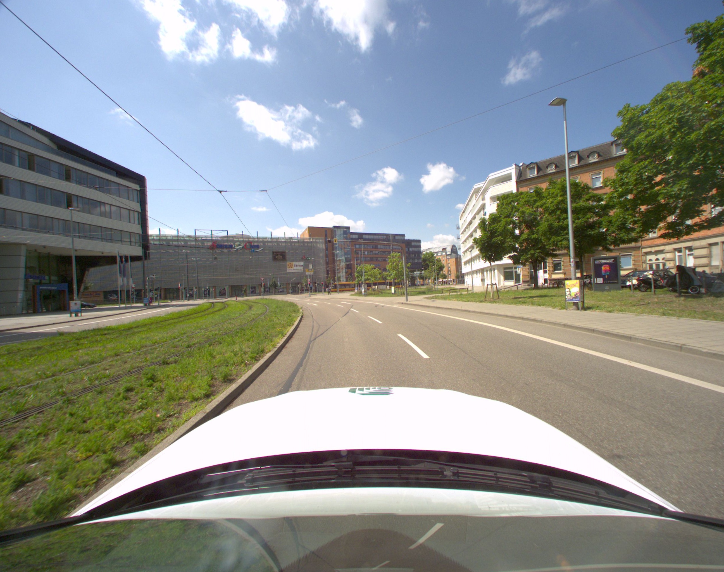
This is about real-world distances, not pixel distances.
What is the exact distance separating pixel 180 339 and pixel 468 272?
7643 cm

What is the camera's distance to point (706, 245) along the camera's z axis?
86.1 ft

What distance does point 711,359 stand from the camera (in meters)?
4.94

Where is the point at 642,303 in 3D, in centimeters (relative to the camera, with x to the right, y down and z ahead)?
(1180, 80, 1161)

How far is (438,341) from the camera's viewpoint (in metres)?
7.33

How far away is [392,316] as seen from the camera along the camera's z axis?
47.6 feet

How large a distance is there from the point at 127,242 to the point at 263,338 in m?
53.0

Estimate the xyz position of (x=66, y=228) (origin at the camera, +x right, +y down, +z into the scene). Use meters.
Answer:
(-39.90, -7.33, 35.93)

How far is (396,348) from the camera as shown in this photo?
6656 mm

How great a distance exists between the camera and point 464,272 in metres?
79.8

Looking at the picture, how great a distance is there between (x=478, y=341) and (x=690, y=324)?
561cm

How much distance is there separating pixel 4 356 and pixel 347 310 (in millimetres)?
14821

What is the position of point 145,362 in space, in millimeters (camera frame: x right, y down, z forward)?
(-4797, 1683, 5877)

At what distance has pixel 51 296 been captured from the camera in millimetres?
39599

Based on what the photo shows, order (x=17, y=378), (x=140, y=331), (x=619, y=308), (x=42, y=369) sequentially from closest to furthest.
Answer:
(x=17, y=378) < (x=42, y=369) < (x=619, y=308) < (x=140, y=331)

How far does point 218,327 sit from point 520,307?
14.3 m

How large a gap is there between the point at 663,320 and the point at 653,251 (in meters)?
36.0

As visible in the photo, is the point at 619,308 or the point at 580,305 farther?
the point at 580,305

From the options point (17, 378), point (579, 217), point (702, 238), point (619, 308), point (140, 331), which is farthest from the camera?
point (702, 238)

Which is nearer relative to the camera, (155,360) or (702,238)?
(155,360)

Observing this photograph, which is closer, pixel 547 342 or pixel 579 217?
pixel 547 342

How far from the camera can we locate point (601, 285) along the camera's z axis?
59.5ft

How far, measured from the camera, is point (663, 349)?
571 centimetres
